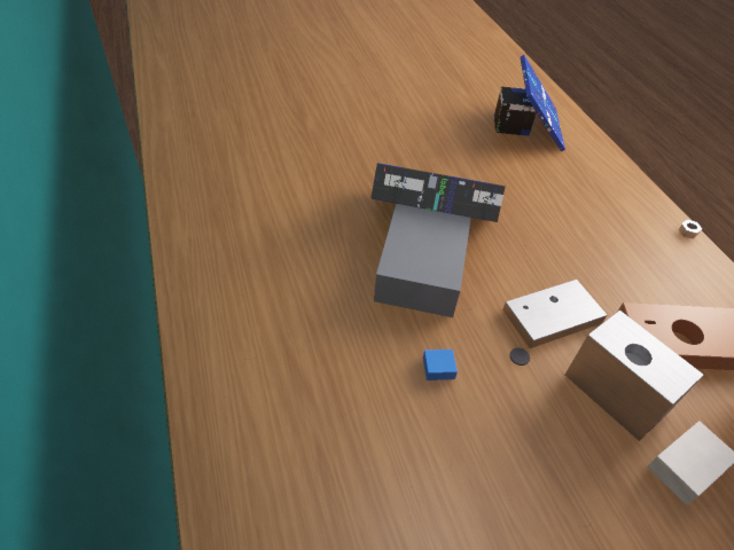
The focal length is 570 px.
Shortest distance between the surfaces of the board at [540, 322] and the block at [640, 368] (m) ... 0.025
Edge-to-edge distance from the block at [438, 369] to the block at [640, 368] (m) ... 0.105
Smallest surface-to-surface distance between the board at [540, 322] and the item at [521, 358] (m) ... 0.006
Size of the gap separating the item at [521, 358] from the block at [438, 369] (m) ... 0.057
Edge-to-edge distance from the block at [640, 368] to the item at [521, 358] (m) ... 0.034
